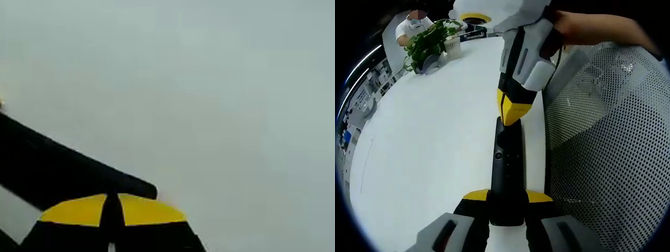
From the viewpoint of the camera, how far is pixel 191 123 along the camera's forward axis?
5.90 inches

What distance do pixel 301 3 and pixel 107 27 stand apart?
13.5cm

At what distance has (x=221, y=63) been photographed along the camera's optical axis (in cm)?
15.5

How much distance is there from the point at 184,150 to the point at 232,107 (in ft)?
0.117

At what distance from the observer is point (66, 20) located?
0.158 m

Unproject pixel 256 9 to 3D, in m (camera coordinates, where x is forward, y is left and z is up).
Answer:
(0.160, -0.060, 0.071)

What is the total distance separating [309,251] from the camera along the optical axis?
0.458ft

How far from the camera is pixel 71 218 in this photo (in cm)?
8.7

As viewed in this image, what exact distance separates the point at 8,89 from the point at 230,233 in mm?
156

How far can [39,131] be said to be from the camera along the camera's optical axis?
147 mm

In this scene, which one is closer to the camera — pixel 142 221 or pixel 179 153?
pixel 142 221

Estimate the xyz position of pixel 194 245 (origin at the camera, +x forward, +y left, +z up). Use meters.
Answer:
(0.079, -0.010, -0.037)

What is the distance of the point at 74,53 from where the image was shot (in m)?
0.155

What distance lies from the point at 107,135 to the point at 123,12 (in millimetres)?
76

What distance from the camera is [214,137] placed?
0.149m

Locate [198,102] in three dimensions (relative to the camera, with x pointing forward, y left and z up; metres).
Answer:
(0.152, -0.017, 0.013)

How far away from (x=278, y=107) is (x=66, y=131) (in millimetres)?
122

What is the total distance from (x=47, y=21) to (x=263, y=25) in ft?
0.462

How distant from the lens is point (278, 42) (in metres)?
0.157

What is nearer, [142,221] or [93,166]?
[142,221]
